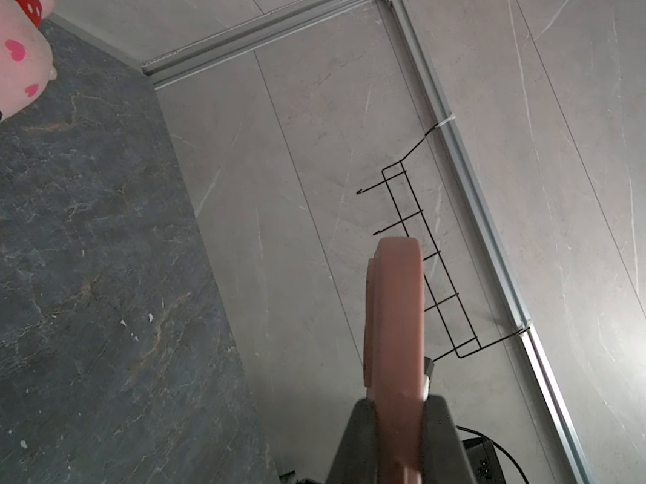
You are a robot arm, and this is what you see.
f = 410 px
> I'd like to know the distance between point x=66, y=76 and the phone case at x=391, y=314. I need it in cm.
Roughly 62.7 cm.
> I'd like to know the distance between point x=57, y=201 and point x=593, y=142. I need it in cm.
Roughly 79.7 cm.
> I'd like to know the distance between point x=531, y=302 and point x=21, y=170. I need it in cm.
Roughly 72.7 cm.
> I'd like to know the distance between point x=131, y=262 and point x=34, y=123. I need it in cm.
Roughly 17.9 cm.
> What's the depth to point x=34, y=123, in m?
Point x=34, y=123 sits about 0.501 m away.
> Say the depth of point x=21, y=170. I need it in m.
It's roughly 0.468 m from the lens.
